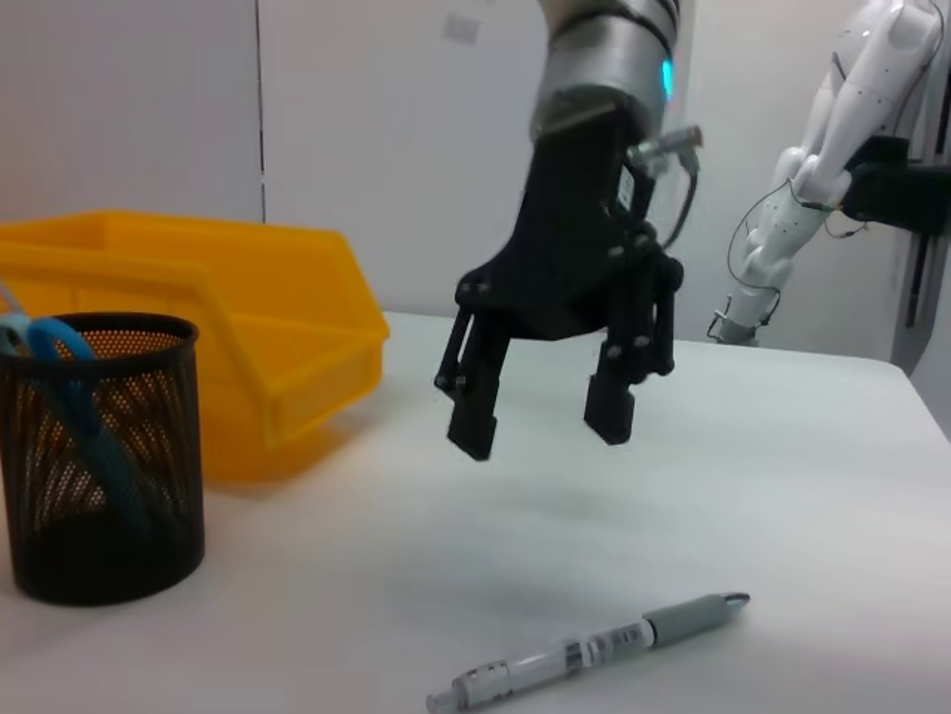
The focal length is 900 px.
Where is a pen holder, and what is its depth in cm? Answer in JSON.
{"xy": [100, 452], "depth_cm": 35.9}
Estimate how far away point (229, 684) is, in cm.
32.7
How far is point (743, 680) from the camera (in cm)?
34.0
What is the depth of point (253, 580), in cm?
39.8
